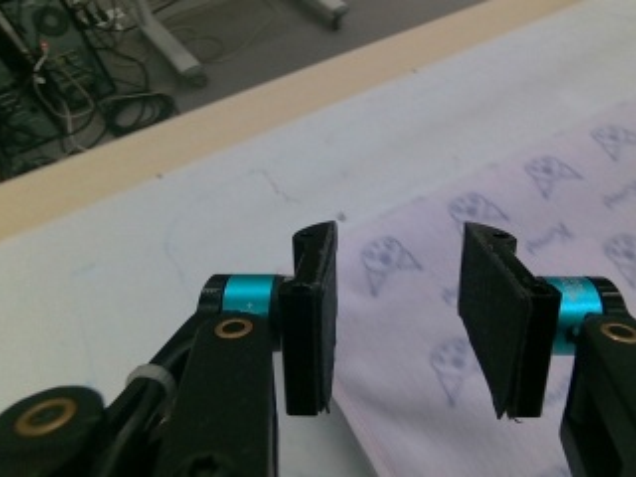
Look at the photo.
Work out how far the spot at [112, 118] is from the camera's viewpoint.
54.6 inches.
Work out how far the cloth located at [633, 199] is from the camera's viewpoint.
8.8 inches.
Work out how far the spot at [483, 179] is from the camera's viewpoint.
9.0 inches.
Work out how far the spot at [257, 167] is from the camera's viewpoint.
10.9 inches.
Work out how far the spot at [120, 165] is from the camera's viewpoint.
12.1 inches.
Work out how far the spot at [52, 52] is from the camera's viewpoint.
51.5 inches.
